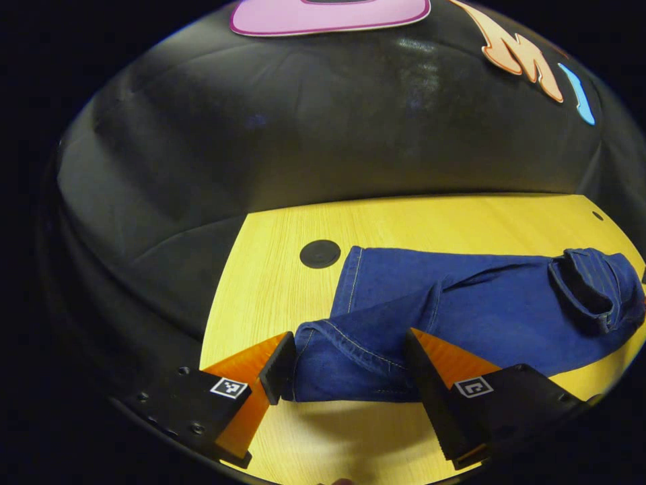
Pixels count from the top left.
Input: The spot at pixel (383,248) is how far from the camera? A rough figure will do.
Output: 27 cm
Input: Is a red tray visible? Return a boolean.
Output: false
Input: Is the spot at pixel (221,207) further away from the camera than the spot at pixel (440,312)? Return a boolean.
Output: true
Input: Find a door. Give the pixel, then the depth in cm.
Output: not found
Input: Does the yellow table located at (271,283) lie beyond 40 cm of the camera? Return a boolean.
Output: false
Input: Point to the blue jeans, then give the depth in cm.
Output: (480,313), 16 cm
